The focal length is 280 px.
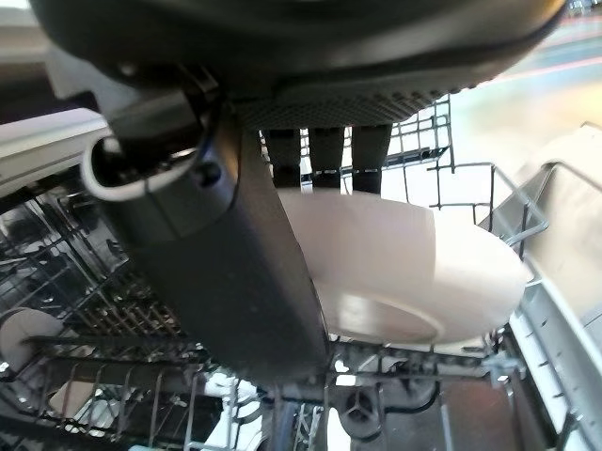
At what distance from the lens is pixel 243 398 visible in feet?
0.702

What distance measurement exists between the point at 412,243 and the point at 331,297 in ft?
0.129

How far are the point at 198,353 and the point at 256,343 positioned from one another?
15.8 centimetres

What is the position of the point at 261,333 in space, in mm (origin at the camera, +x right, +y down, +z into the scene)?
(-12, 29, 84)

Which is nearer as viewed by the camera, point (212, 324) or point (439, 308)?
point (212, 324)

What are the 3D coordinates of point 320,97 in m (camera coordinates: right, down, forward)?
(0.004, -0.031, 0.063)

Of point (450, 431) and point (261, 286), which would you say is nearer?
point (261, 286)

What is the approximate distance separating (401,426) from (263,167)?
20.0 cm

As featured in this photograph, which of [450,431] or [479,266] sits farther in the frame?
[450,431]

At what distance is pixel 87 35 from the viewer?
0.137 feet

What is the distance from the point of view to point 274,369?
0.333ft

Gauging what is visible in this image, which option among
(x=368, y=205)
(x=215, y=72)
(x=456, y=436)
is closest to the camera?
(x=215, y=72)

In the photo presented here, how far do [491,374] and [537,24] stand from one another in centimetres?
18.0

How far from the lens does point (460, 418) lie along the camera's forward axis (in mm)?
176

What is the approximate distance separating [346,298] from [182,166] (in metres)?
0.087

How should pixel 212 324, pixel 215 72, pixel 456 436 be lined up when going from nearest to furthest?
pixel 215 72 → pixel 212 324 → pixel 456 436

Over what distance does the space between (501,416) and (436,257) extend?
0.425 ft

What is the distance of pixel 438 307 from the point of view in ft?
0.392

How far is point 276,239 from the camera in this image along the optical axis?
7.3cm

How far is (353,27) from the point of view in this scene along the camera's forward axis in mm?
47

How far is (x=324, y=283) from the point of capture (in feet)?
0.366

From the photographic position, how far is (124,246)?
0.197ft

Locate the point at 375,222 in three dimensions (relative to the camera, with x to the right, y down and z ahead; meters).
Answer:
(0.030, -0.005, 0.113)
